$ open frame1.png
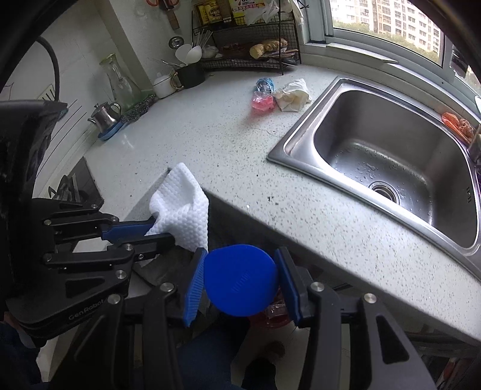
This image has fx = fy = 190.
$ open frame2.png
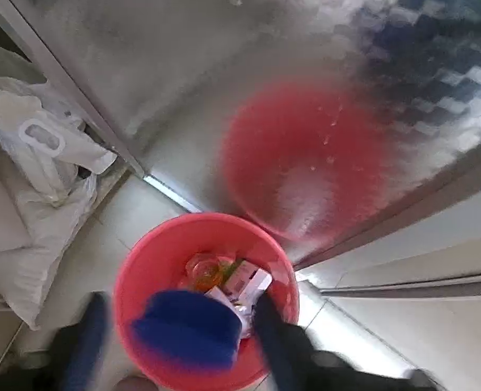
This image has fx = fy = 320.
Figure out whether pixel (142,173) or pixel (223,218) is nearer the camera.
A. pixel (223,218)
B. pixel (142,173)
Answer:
A
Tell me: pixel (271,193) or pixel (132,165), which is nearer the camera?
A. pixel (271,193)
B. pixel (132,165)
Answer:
A
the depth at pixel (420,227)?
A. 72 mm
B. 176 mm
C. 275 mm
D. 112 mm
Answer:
D
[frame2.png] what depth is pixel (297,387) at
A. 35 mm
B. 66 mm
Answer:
B
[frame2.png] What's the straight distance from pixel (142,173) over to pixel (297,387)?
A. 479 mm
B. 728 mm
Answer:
A
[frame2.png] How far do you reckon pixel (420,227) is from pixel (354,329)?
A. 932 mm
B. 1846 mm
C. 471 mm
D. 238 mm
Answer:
C
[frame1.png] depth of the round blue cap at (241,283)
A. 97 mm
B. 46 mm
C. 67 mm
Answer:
A
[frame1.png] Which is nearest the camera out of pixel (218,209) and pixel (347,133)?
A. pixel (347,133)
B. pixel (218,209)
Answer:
B
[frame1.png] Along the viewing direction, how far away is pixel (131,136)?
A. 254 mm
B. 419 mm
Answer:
B
